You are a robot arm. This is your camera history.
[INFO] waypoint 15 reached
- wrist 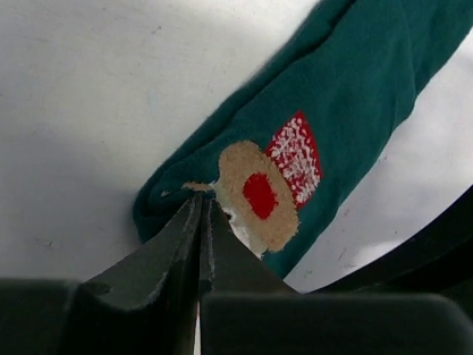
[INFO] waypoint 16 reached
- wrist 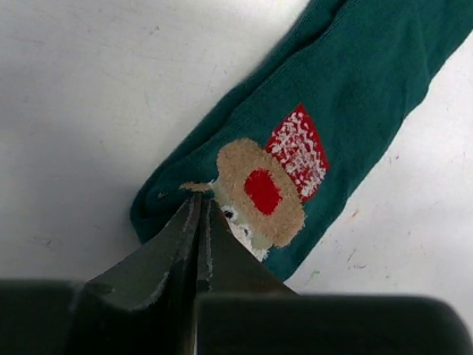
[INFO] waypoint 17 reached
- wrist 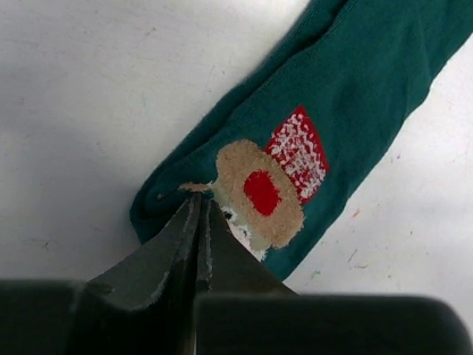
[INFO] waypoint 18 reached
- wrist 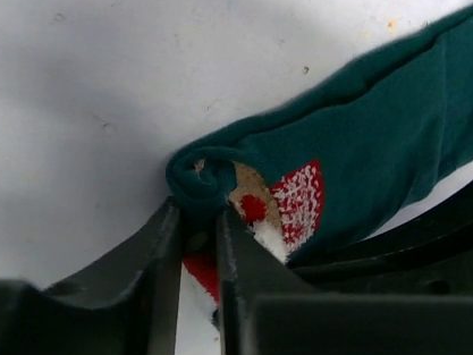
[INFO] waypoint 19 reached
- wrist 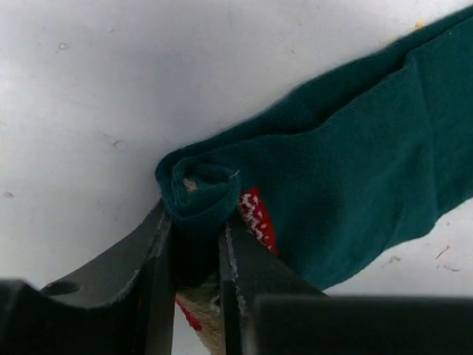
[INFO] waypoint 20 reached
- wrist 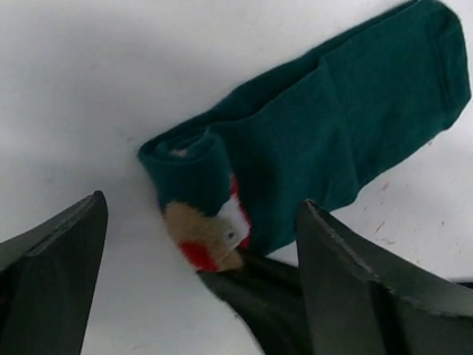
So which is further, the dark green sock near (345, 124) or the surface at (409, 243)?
surface at (409, 243)
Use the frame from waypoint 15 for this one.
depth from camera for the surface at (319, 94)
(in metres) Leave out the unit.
0.18
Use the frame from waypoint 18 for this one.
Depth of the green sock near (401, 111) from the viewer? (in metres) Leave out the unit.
0.19
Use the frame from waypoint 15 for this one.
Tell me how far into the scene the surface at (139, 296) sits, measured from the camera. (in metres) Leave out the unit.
0.07
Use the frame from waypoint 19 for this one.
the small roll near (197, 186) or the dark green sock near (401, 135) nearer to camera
small roll
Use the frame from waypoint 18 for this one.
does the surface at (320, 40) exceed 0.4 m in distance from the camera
No
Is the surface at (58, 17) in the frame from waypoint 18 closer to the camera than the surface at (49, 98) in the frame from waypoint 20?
Yes
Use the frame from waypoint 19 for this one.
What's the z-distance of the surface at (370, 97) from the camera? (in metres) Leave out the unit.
0.16
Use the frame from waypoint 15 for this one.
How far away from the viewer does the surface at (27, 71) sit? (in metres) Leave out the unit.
0.11
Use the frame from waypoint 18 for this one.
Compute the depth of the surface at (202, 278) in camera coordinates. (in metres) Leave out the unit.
0.15
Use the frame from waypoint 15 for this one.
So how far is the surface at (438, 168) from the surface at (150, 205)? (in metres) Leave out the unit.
0.24
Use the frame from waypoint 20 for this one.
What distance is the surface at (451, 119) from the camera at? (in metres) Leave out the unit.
0.28
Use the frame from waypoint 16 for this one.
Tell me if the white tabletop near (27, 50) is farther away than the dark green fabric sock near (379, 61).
No
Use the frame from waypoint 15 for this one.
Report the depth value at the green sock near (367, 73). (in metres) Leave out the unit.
0.20
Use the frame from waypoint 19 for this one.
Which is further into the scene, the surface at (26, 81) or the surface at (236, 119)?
surface at (236, 119)
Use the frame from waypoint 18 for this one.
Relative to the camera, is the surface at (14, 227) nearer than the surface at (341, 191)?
Yes
